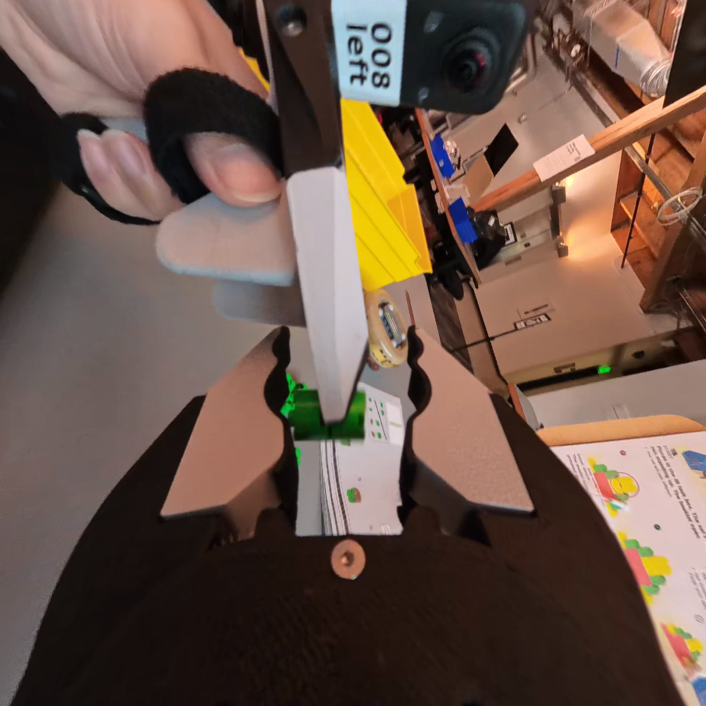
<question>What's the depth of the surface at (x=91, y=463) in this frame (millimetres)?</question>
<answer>137</answer>
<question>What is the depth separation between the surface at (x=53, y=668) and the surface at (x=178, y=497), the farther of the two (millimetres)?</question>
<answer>21</answer>
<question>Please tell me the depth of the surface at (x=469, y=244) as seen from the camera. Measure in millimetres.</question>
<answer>2589</answer>
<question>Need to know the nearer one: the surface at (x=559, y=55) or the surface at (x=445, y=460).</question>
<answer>surface at (x=445, y=460)</answer>
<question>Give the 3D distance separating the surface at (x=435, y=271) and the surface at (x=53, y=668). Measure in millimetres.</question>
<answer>2603</answer>
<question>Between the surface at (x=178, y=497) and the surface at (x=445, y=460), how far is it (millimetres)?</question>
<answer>61</answer>
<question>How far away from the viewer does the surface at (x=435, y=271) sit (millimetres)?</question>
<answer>2438</answer>
